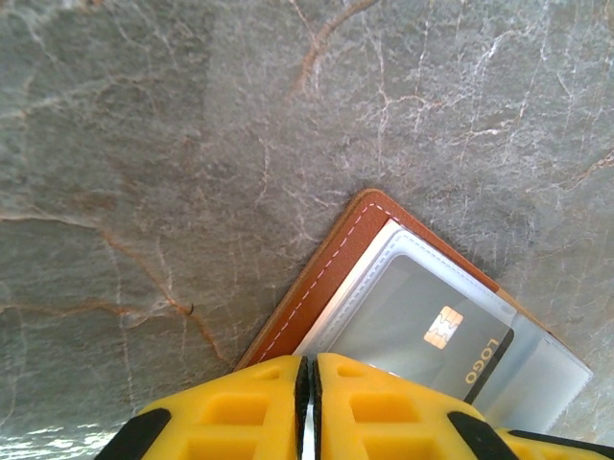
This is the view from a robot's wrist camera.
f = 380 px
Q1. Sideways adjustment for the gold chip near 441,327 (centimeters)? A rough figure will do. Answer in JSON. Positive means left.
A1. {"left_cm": -4}

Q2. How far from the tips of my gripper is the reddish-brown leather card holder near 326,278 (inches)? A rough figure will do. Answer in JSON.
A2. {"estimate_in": 1}

